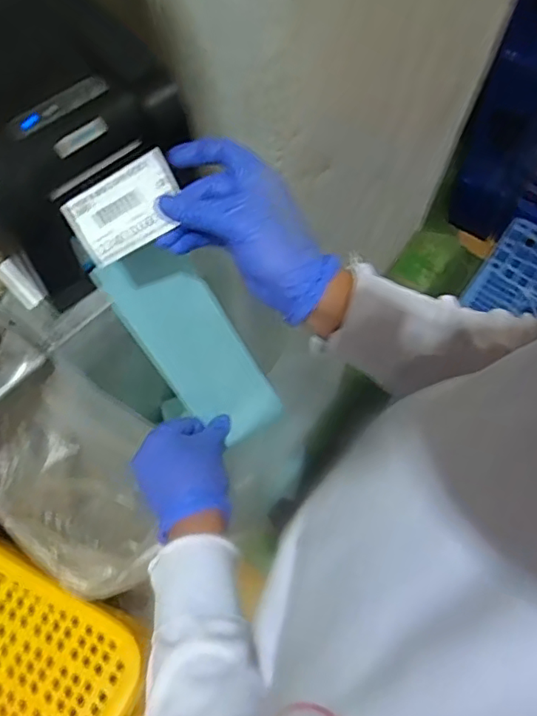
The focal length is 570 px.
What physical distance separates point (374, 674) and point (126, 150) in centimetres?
34.8

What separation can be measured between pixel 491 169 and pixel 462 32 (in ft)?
2.163

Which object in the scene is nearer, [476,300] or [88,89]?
[88,89]

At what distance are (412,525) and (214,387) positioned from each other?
0.979 ft

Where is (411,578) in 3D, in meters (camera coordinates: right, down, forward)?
(0.057, 0.089, 0.230)

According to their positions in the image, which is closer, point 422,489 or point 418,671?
point 418,671

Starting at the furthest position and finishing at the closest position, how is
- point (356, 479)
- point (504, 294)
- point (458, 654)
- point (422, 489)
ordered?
point (504, 294) > point (356, 479) > point (422, 489) > point (458, 654)

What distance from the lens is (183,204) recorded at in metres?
0.376

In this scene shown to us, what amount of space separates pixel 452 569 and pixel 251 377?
1.088 feet

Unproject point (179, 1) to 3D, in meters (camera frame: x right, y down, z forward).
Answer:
(-0.080, -0.321, 0.516)

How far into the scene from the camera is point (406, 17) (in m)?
1.054

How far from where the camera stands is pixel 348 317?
0.388 metres

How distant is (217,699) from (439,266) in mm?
1396

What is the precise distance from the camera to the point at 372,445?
0.304 m

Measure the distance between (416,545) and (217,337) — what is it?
0.307 m

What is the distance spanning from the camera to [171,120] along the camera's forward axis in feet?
1.326

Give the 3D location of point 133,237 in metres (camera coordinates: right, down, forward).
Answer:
(-0.090, -0.080, 0.381)

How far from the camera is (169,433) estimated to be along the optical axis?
0.467 m

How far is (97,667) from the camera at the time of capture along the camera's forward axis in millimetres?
786

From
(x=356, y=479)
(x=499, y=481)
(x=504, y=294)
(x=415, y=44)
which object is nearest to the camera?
(x=499, y=481)

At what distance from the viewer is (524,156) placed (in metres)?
1.625

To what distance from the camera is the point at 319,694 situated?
22.7 cm

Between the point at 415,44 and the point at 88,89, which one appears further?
the point at 415,44
